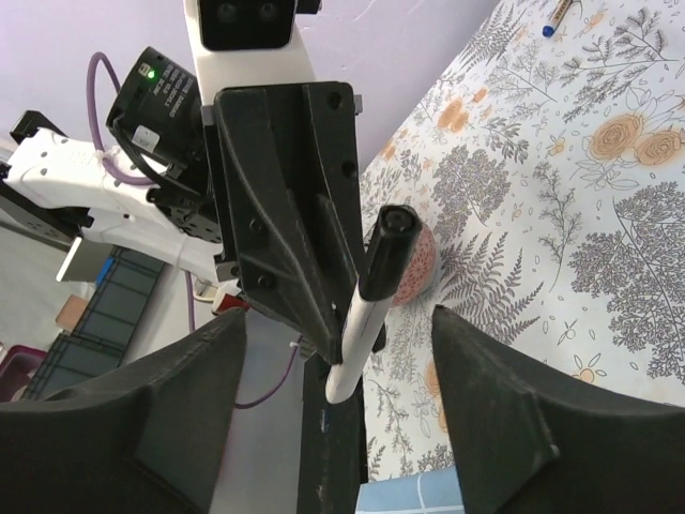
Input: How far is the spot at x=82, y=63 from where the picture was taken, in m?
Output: Its depth is about 0.637 m.
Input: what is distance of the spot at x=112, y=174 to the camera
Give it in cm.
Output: Around 35.9 cm.
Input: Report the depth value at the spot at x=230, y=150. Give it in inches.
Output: Roughly 6.9 in from the viewpoint.
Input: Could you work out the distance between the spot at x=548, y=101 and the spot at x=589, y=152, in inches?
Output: approx 3.8 in
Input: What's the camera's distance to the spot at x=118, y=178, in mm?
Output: That's 357 mm.
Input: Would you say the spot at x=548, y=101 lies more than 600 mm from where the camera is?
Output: no
